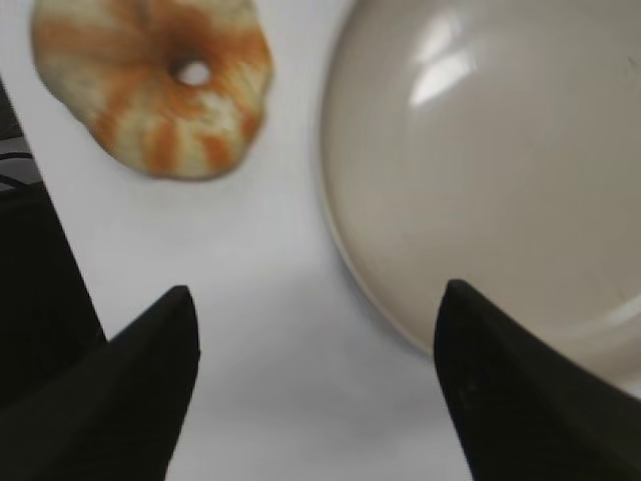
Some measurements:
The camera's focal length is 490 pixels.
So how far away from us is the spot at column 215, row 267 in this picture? 26.8 centimetres
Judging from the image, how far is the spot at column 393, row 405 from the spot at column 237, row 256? 11.2 centimetres
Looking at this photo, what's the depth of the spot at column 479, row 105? 24.5 centimetres
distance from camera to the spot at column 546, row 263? 23.9 centimetres
